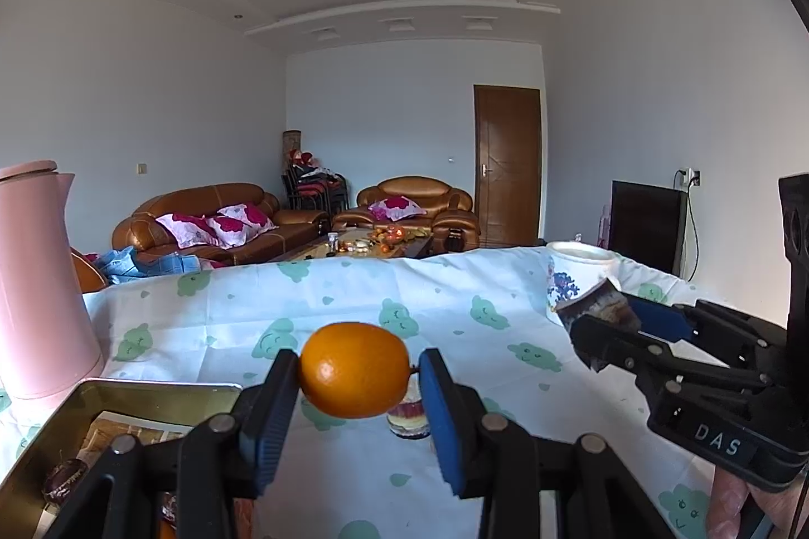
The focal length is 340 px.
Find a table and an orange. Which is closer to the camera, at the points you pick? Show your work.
Table: pixel (480, 302), depth ≈ 43.2 cm
Orange: pixel (354, 369), depth ≈ 10.4 cm
Depths: 10.4 < 43.2
Answer: orange
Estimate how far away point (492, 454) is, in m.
0.07
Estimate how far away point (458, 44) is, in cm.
357.0
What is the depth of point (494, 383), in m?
0.28
